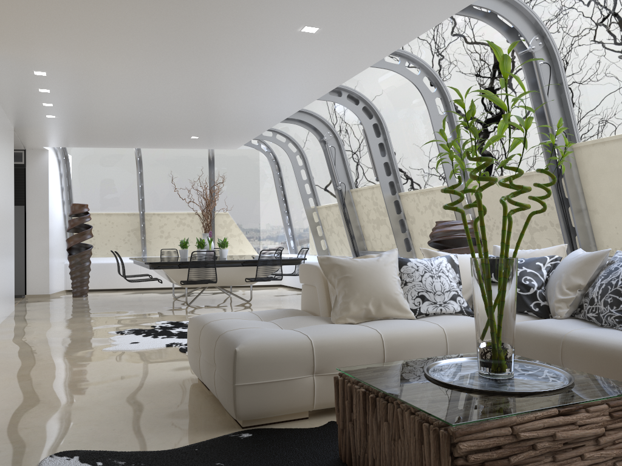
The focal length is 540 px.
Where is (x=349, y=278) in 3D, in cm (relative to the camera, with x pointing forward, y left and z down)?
(370, -26, 31)

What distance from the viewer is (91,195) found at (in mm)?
11818

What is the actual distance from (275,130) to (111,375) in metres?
7.16

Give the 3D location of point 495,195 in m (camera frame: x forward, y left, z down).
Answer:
(6.27, -2.14, -0.44)

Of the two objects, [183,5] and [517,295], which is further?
[183,5]

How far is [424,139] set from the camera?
23.8 feet

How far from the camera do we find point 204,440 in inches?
109

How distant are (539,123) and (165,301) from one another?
678 cm

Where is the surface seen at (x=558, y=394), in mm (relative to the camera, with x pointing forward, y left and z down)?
(2068, -950, 619)

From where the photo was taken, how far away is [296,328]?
3499 millimetres

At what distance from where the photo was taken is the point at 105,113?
771 cm

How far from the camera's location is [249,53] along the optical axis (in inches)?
210

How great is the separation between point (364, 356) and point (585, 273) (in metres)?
1.61

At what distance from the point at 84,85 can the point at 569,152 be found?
5706 millimetres

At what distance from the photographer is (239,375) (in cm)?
287

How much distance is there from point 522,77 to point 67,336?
5621mm

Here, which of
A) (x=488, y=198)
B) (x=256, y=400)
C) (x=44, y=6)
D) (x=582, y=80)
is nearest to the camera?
(x=256, y=400)

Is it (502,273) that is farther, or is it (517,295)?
(517,295)

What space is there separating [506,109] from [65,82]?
542 centimetres

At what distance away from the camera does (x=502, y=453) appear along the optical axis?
1806 millimetres

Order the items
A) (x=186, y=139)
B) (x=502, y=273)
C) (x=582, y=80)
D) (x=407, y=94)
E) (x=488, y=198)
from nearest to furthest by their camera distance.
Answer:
(x=502, y=273), (x=582, y=80), (x=488, y=198), (x=407, y=94), (x=186, y=139)

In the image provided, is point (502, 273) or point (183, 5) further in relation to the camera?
point (183, 5)

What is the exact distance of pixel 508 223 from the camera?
2.28 metres
